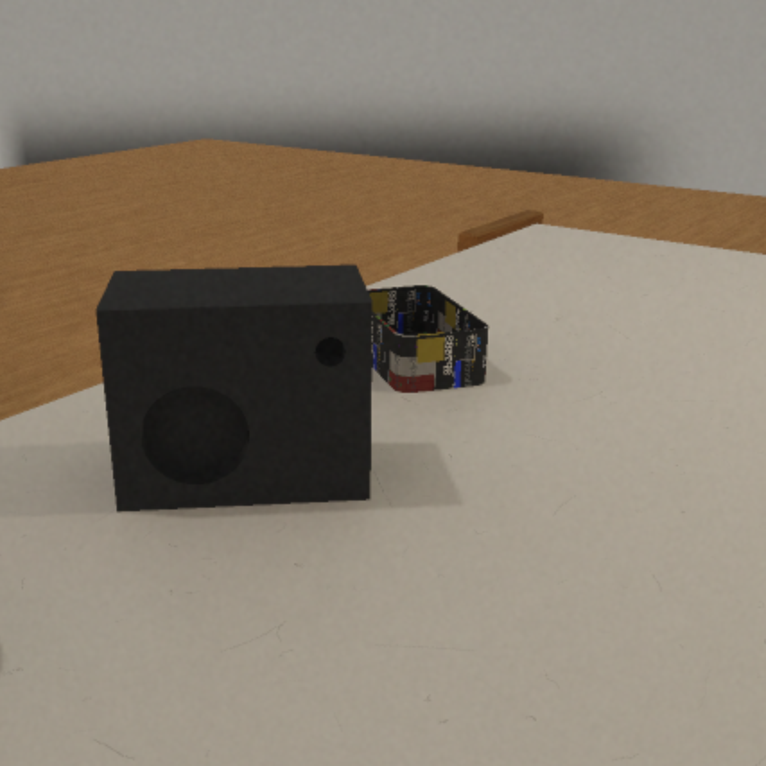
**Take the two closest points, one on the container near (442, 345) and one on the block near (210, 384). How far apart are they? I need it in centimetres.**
7.7 centimeters

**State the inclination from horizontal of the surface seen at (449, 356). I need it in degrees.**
90 deg

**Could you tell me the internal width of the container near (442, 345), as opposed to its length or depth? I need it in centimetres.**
5.6 centimeters

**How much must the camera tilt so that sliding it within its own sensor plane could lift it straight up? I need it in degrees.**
21 deg

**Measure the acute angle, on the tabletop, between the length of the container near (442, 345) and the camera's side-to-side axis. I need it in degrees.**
71 deg

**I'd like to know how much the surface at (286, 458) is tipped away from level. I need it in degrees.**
90 deg

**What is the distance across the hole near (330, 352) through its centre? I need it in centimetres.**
1.3 centimeters

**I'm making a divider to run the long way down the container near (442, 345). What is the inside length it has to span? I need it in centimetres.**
10.0 centimeters

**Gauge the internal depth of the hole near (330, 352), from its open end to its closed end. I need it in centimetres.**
1.1 centimeters

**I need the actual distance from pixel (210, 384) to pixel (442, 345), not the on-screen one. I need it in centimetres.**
18.9 centimeters

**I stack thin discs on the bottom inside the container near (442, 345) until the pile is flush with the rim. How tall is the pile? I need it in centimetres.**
3.3 centimeters

